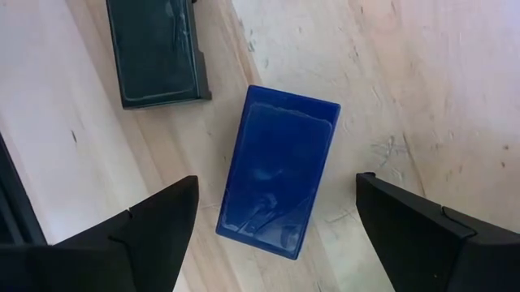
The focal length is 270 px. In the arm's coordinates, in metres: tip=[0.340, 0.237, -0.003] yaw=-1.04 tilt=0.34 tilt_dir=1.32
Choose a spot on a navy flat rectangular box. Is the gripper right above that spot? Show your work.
Navy flat rectangular box: at (276, 172)
Going straight down, the gripper lands at: (284, 188)
Error right in the image ≈ -0.002 m
Error up in the image ≈ 0.009 m
Image right, in the arm's axes = (cos(yaw), sin(yaw)) = (cos(-1.04), sin(-1.04)) = (0.506, -0.862)
Image up, in the arm's axes = (-sin(yaw), cos(yaw)) = (0.862, 0.506)
Move = error right × image right + error up × image up = -0.002 × (0.506, -0.862) + 0.009 × (0.862, 0.506) = (0.007, 0.006) m
New position = tip + move = (0.340, 0.237) + (0.007, 0.006) = (0.347, 0.243) m
Length of the move = √(0.007² + 0.006²) = 0.009 m
Lined up (within 0.02 m)? 0.009 < 0.02, so yes
